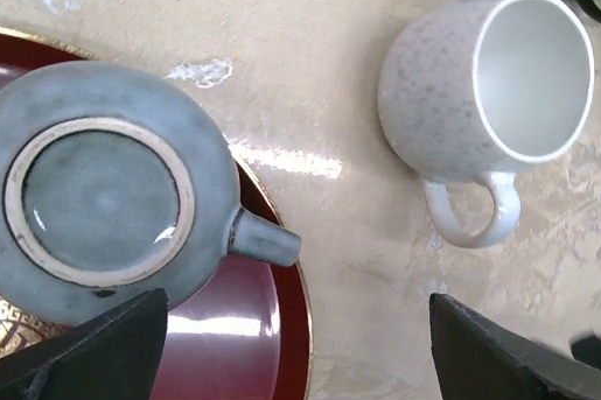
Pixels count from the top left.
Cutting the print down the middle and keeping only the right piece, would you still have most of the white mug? yes
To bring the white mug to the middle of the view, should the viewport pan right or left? right
